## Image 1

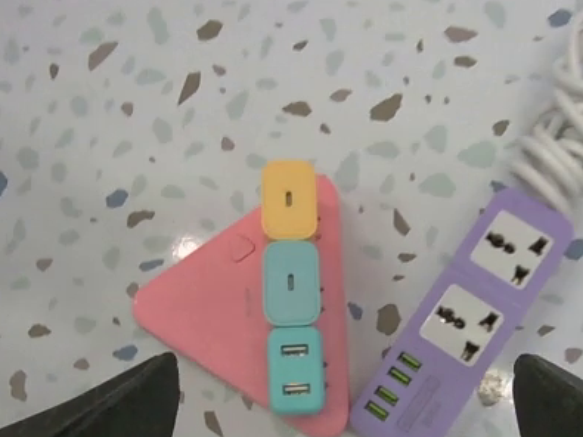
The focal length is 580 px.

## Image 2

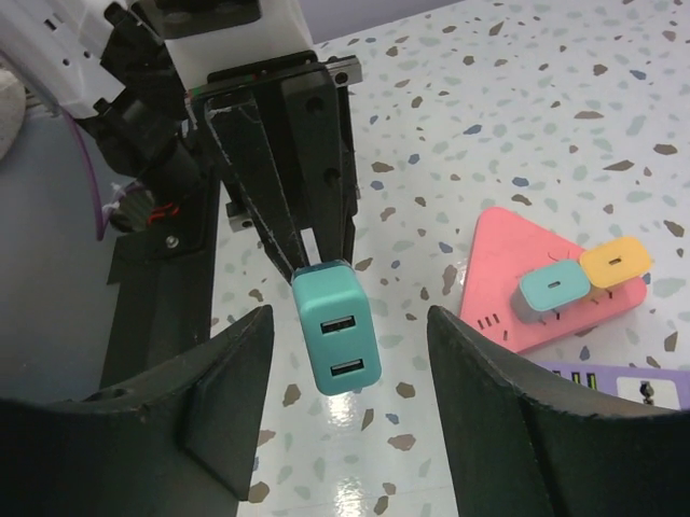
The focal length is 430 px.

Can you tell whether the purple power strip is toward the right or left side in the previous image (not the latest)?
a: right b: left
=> a
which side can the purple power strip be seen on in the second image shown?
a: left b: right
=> b
